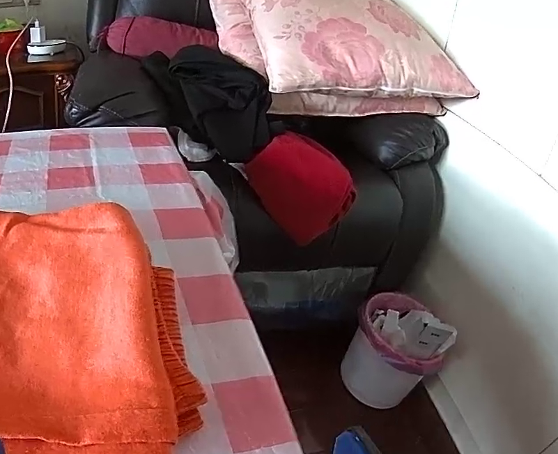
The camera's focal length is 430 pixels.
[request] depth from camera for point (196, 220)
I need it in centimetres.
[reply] Close to 44.5 cm.
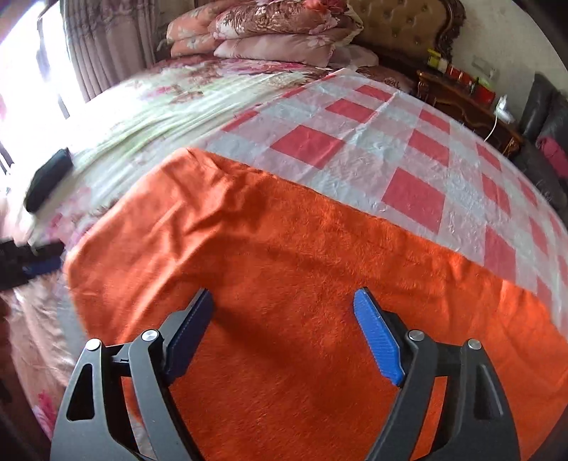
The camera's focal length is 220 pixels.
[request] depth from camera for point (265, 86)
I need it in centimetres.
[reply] Close to 56.9 cm.
